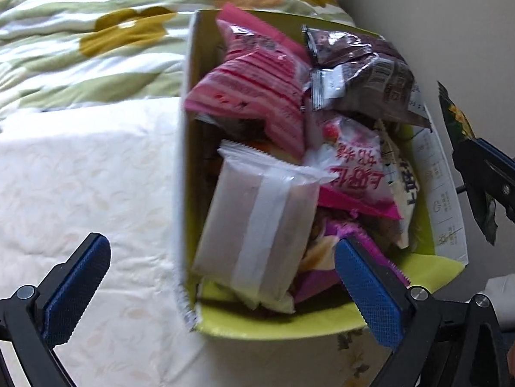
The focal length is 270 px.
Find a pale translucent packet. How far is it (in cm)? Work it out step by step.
Position in the image: (259, 229)
Edges: (207, 215), (308, 239)
Apparent size = sqrt((308 - 207)^2 + (239 - 215)^2) = 104 px
True size ≈ 6.6 cm
Depth = focal length * true size / apparent size = 270 * 6.6 / 104 = 17.1 cm
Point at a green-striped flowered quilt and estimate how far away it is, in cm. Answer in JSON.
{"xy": [51, 39], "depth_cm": 63.8}
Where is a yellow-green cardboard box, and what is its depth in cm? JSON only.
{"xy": [181, 173], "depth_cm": 17.2}
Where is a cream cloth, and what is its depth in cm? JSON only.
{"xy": [60, 199], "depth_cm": 26.9}
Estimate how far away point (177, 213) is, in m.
0.16
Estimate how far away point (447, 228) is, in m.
0.19
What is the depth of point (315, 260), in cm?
17.4
